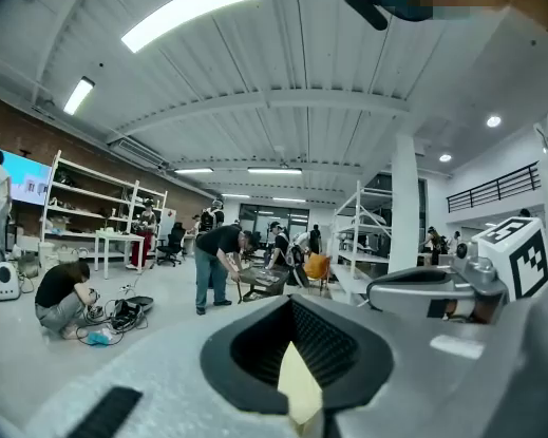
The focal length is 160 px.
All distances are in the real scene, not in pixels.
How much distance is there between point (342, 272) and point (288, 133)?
2.814m

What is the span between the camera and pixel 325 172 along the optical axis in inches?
134.86

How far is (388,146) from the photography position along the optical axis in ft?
6.414

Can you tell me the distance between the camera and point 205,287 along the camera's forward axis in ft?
6.453

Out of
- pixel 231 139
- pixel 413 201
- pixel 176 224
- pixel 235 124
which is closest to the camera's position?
pixel 413 201

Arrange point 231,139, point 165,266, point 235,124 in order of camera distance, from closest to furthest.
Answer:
point 235,124 < point 231,139 < point 165,266

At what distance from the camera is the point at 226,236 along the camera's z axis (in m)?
1.953

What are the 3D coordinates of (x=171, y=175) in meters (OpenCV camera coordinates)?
(-3.287, -1.369, 4.558)

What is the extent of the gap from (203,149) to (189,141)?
379 millimetres

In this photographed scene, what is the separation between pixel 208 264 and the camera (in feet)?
6.585

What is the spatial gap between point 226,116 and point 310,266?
313.1cm

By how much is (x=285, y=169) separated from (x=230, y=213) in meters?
3.351

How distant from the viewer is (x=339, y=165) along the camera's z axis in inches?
132.03

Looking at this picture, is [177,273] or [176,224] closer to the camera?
[177,273]

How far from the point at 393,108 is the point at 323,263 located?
2.810 metres

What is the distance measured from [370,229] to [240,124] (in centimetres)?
272.6

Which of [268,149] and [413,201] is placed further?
[268,149]

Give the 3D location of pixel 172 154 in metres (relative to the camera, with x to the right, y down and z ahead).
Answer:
(-2.759, -1.725, 3.765)

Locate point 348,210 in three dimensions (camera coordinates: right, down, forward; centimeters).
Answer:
(153.7, -17.4, 304.9)

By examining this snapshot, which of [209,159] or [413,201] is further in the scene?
[209,159]

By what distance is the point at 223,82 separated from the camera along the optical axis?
162.5cm

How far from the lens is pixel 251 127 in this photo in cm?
254.6

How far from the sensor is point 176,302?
2.077m
